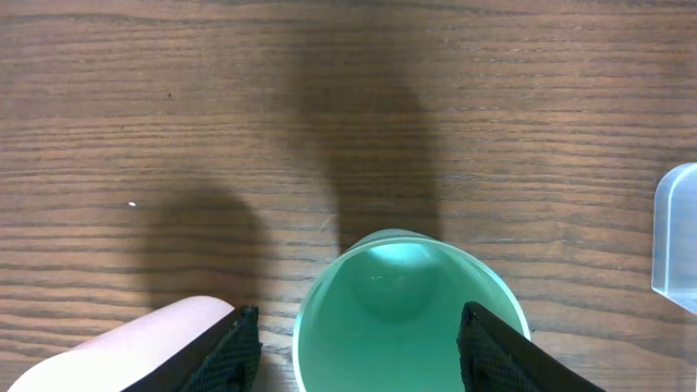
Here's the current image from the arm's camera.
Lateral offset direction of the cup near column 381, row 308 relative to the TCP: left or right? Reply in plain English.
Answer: To grasp the cup near column 381, row 308, the jaws have to slide right.
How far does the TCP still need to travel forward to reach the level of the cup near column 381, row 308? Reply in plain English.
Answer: Along the gripper's pointing direction, the cup near column 381, row 308 lies ahead of the fingertips by 7.7 centimeters.
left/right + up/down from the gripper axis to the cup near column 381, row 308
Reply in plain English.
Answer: In the end effector's frame, pointing the fingers straight at the cup near column 381, row 308 calls for a shift of 1.8 centimeters to the right and 6.9 centimeters down.
